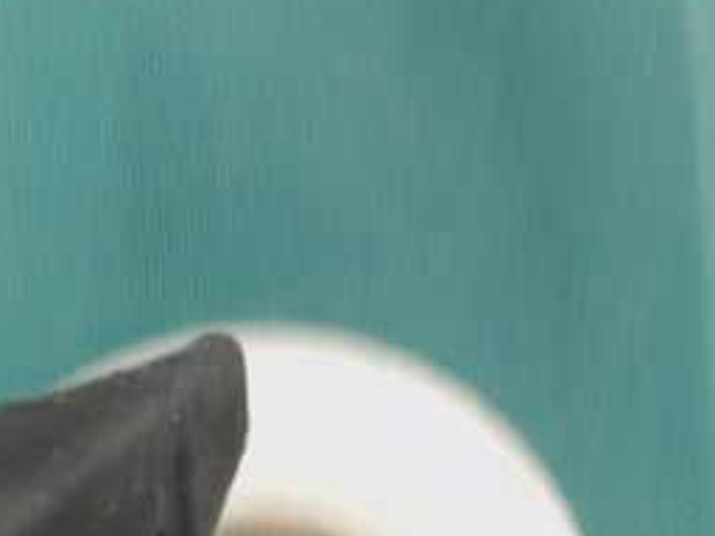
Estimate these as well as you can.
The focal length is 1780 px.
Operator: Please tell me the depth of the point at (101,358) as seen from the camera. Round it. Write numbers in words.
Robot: Twenty-two centimetres.
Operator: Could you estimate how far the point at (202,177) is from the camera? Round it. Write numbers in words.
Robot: Twenty-three centimetres.
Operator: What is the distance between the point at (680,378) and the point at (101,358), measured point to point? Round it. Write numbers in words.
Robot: Seven centimetres.
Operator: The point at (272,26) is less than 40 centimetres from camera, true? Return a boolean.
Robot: True
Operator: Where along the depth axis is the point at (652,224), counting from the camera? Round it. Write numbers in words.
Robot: Twenty-three centimetres.
